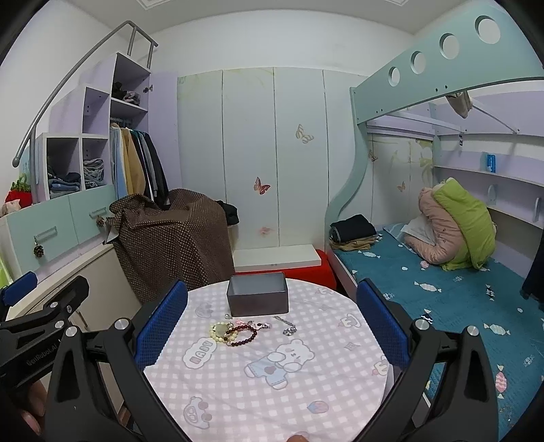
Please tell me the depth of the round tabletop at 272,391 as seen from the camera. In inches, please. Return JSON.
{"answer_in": 10.6}

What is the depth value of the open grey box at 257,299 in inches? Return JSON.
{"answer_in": 18.2}

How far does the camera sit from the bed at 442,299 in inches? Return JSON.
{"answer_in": 28.9}

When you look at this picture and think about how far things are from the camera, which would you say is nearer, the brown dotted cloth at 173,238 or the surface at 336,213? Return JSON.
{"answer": "brown dotted cloth at 173,238"}

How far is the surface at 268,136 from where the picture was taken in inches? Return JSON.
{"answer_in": 58.3}

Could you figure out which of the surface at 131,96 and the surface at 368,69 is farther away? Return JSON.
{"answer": "surface at 368,69"}

